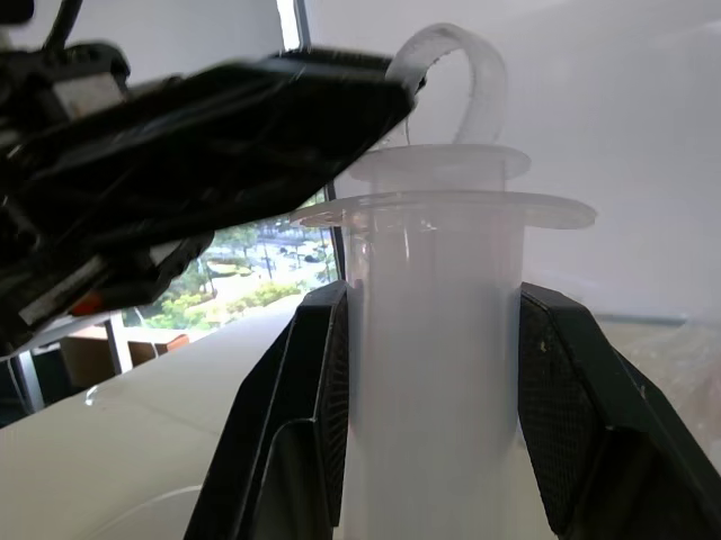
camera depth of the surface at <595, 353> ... 2.6 inches
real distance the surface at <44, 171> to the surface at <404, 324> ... 3.0 inches
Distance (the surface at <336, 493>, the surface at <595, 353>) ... 1.8 inches
